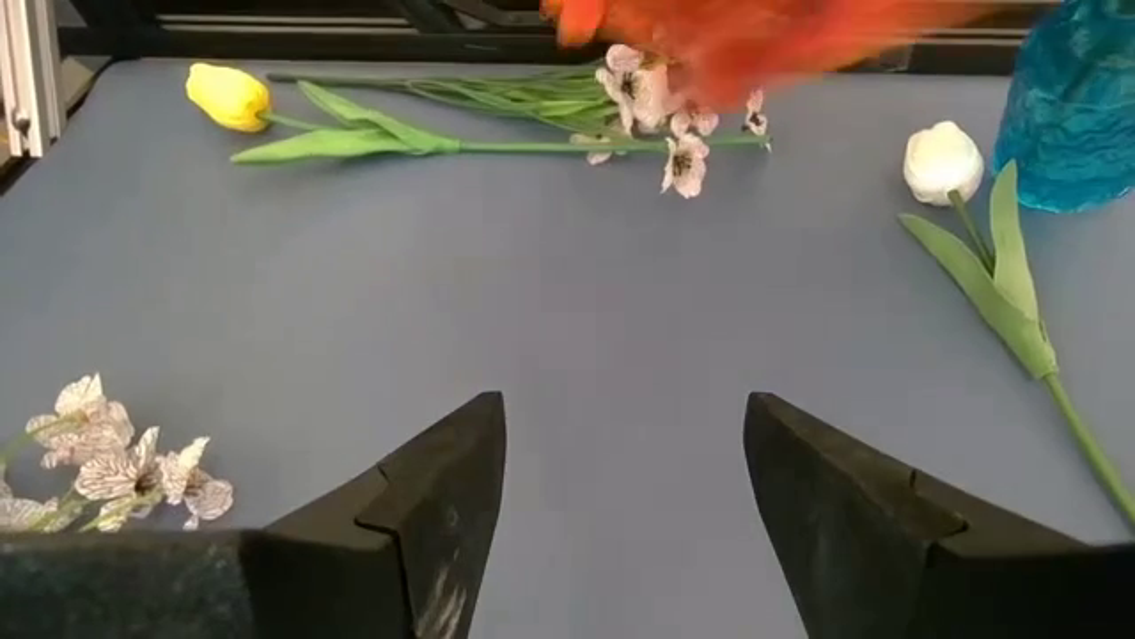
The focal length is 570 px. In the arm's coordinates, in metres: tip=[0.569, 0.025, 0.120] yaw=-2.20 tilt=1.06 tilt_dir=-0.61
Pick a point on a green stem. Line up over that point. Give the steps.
Green stem: pixel (1109, 478)
Where the gripper would land: (616, 583)
Error right in the picture ≈ 0.181 m
Error up in the picture ≈ 0.033 m
Picture right, in the arm's axes = (cos(yaw), sin(yaw)) = (cos(-2.20), sin(-2.20)) = (-0.589, -0.808)
Picture up, in the arm's axes = (-sin(yaw), cos(yaw)) = (0.808, -0.589)
Move = error right × picture right + error up × picture up = 0.181 × (-0.589, -0.808) + 0.033 × (0.808, -0.589) = (-0.080, -0.166) m
Target = tip + move = (0.569, 0.025) + (-0.080, -0.166) = (0.489, -0.141) m
Distance to move = √((-0.080)² + (-0.166)²) = 0.184 m
Already lined up (within 0.02 m)? 0.184 ≥ 0.02, so no
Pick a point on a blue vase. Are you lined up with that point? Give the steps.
Blue vase: pixel (1066, 135)
Where the gripper would land: (616, 583)
Error right in the picture ≈ 0.202 m
Error up in the picture ≈ 0.164 m
Picture right, in the arm's axes = (cos(yaw), sin(yaw)) = (cos(-2.20), sin(-2.20)) = (-0.589, -0.808)
Picture up, in the arm's axes = (-sin(yaw), cos(yaw)) = (0.808, -0.589)
Move = error right × picture right + error up × picture up = 0.202 × (-0.589, -0.808) + 0.164 × (0.808, -0.589) = (0.014, -0.260) m
Target = tip + move = (0.569, 0.025) + (0.014, -0.260) = (0.583, -0.235) m
Distance to move = √(0.014² + (-0.260)²) = 0.260 m
Lined up (within 0.02 m)? 0.260 ≥ 0.02, so no
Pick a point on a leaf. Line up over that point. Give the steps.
Leaf: pixel (1018, 329)
Where the gripper would land: (616, 583)
Error right in the picture ≈ 0.172 m
Error up in the picture ≈ 0.093 m
Picture right, in the arm's axes = (cos(yaw), sin(yaw)) = (cos(-2.20), sin(-2.20)) = (-0.589, -0.808)
Picture up, in the arm's axes = (-sin(yaw), cos(yaw)) = (0.808, -0.589)
Move = error right × picture right + error up × picture up = 0.172 × (-0.589, -0.808) + 0.093 × (0.808, -0.589) = (-0.026, -0.194) m
Target = tip + move = (0.569, 0.025) + (-0.026, -0.194) = (0.543, -0.169) m
Distance to move = √((-0.026)² + (-0.194)²) = 0.196 m
Already lined up (within 0.02 m)? 0.196 ≥ 0.02, so no
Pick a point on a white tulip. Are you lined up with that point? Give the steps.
White tulip: pixel (944, 167)
Where the gripper would land: (616, 583)
Error right in the picture ≈ 0.166 m
Error up in the picture ≈ 0.178 m
Picture right, in the arm's axes = (cos(yaw), sin(yaw)) = (cos(-2.20), sin(-2.20)) = (-0.589, -0.808)
Picture up, in the arm's axes = (-sin(yaw), cos(yaw)) = (0.808, -0.589)
Move = error right × picture right + error up × picture up = 0.166 × (-0.589, -0.808) + 0.178 × (0.808, -0.589) = (0.046, -0.239) m
Target = tip + move = (0.569, 0.025) + (0.046, -0.239) = (0.615, -0.214) m
Distance to move = √(0.046² + (-0.239)²) = 0.243 m
Lined up (within 0.02 m)? 0.243 ≥ 0.02, so no
